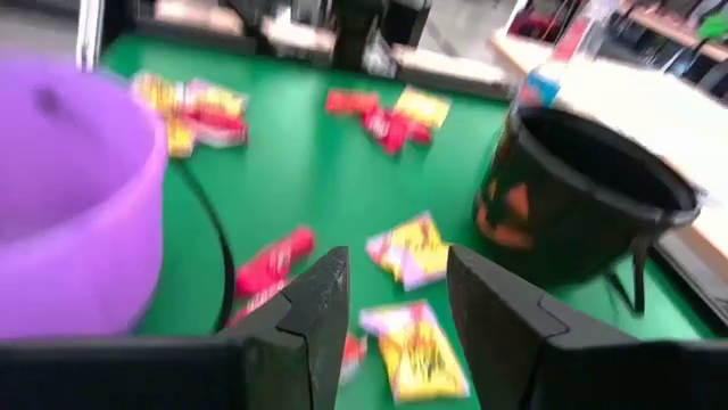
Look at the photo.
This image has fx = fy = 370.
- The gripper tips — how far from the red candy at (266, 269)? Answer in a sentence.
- The red candy at (266, 269) sits 21 cm from the gripper's fingertips.
